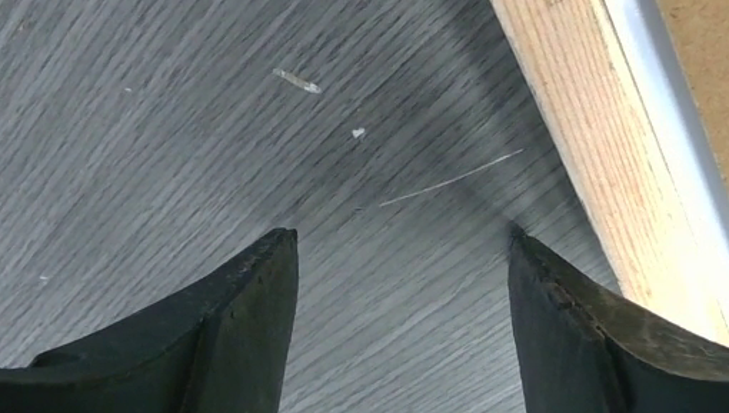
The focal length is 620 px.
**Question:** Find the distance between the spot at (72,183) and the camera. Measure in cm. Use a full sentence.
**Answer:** The camera's distance to the spot at (72,183) comes out to 16.2 cm.

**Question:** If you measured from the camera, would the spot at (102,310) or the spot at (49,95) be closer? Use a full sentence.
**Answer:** Measured from the camera, the closer of the spot at (102,310) and the spot at (49,95) is the spot at (49,95).

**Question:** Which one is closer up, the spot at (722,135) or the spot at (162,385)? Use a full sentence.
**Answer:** Between the spot at (722,135) and the spot at (162,385), the one that comes first in depth is the spot at (162,385).

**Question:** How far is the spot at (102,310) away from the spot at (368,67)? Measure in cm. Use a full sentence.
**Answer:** distance from the spot at (102,310) to the spot at (368,67) is roughly 11.0 cm

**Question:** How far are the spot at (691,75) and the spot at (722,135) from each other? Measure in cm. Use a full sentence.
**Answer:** From the spot at (691,75) to the spot at (722,135) it is 1.6 cm.

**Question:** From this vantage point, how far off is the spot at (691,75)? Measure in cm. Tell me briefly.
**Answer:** The spot at (691,75) sits 11.8 cm from the camera.

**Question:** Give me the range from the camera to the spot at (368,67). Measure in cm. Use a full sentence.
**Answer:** In this image, the depth of the spot at (368,67) is roughly 13.1 cm.

